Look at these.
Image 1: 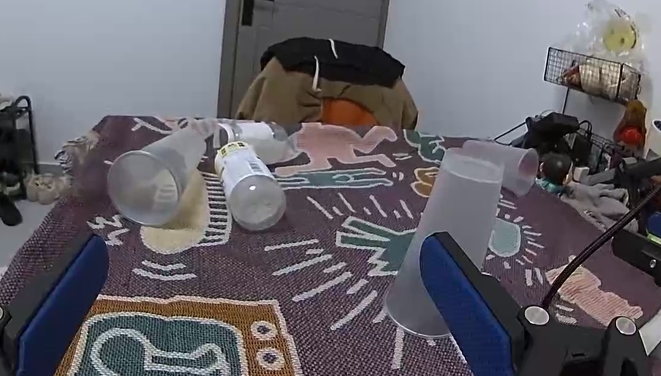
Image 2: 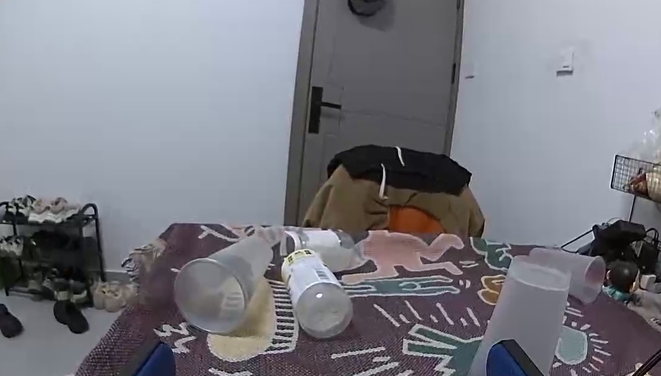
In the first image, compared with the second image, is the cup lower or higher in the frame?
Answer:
Higher.
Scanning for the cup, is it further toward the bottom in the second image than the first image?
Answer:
Yes.
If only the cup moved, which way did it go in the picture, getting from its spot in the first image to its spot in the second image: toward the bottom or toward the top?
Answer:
Toward the bottom.
